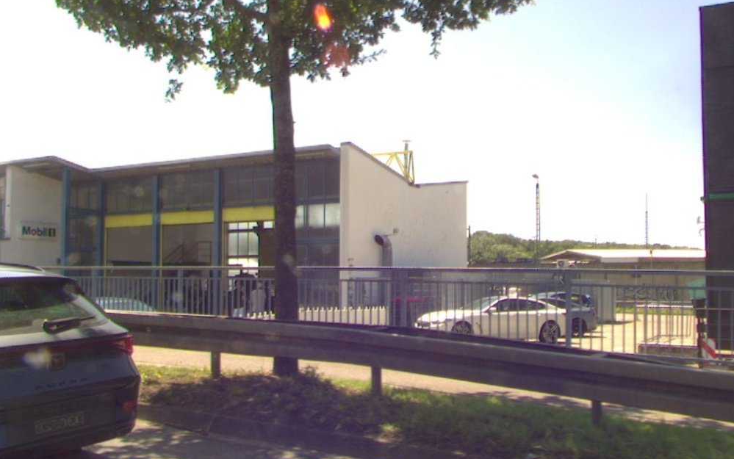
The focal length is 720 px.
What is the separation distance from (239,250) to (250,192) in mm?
13866

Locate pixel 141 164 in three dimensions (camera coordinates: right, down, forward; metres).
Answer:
(-8.66, -2.40, 28.24)

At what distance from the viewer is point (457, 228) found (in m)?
32.7

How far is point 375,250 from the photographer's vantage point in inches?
1020

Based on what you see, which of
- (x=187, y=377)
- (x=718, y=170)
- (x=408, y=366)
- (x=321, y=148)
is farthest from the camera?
(x=321, y=148)

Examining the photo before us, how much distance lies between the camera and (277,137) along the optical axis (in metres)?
7.32

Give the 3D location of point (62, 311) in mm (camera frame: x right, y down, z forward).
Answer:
(-1999, 515, 4817)

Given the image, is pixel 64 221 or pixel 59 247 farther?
pixel 59 247

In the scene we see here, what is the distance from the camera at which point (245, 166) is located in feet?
88.0

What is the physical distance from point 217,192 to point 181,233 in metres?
9.58

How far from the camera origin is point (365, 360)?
6.08 meters

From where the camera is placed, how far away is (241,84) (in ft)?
28.0

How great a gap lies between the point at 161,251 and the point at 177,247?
7.05 metres

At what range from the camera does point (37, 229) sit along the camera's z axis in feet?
99.0

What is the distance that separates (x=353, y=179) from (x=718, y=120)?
12.6m

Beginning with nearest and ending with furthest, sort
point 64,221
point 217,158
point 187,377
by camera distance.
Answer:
1. point 187,377
2. point 217,158
3. point 64,221

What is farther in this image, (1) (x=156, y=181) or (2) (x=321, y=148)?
(1) (x=156, y=181)

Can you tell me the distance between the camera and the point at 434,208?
3055 cm

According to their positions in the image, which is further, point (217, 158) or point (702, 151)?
point (217, 158)

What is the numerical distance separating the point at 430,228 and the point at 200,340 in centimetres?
2333

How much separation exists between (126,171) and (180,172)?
243cm

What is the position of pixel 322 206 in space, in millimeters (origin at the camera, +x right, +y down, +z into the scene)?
(-1532, -751, 25028)

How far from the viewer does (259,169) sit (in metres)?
26.6
